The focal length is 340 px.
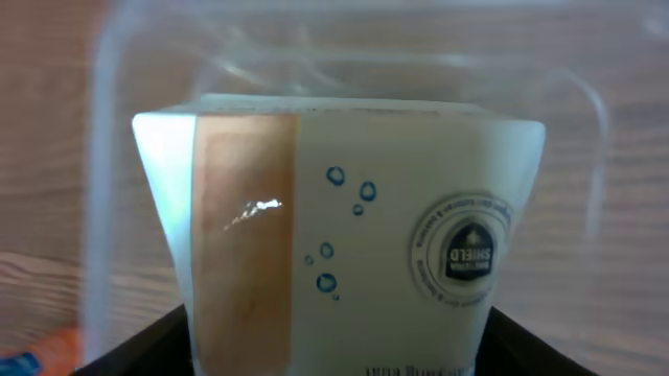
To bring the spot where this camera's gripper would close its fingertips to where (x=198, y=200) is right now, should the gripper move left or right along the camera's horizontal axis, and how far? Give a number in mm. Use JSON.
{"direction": "left", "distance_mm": 27}

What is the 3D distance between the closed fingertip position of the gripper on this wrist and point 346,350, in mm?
23

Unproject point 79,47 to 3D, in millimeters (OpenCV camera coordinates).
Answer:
(-156, -87, 209)

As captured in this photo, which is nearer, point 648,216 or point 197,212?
point 197,212

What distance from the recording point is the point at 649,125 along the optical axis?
0.141 m

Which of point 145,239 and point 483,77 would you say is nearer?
point 483,77

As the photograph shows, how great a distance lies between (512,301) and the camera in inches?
6.25

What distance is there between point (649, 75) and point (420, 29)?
3.79 inches

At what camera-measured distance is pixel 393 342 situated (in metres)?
0.072

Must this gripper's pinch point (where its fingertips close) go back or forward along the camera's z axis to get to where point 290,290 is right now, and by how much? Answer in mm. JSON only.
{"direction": "back", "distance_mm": 23}

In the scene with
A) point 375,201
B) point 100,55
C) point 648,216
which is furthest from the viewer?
point 100,55

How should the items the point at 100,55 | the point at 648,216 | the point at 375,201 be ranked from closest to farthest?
1. the point at 375,201
2. the point at 648,216
3. the point at 100,55

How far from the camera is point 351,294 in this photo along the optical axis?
0.071m

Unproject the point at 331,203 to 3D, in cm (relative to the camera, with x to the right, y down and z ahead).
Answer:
(0.0, 0.3, 6.8)

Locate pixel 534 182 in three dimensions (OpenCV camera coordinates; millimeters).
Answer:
(92, -2, 153)

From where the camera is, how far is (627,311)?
14.8 centimetres

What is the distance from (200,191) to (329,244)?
28 millimetres

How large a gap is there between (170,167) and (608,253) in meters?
0.177

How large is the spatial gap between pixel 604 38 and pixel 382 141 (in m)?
0.142

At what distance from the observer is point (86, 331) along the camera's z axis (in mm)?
225

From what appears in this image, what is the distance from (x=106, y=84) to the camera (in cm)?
20.6

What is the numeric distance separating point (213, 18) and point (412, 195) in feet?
0.562

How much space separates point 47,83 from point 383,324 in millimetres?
261

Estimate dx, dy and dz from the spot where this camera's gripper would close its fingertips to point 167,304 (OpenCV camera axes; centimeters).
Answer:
(-10.0, 3.8, 11.2)

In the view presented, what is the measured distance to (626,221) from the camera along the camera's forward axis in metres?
0.145

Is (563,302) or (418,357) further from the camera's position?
(563,302)

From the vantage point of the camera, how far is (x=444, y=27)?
0.157m
